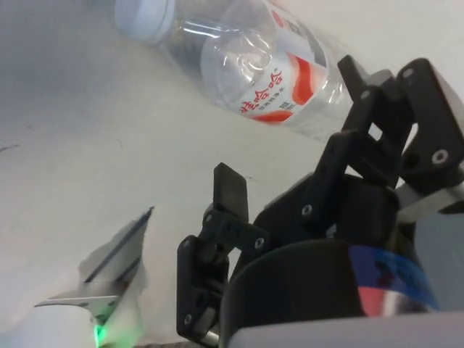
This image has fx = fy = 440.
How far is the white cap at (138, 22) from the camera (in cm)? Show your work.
Real span ≈ 2.8 cm
Opposite edges: (116, 22), (172, 22)
Span in pixels = 172 − 116 = 56 px
Distance = focal length × real span / span in pixels = 440 × 2.8 / 56 = 22.0 cm
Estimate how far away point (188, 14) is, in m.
0.229
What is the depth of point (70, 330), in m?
0.513
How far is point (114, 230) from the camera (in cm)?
44.7
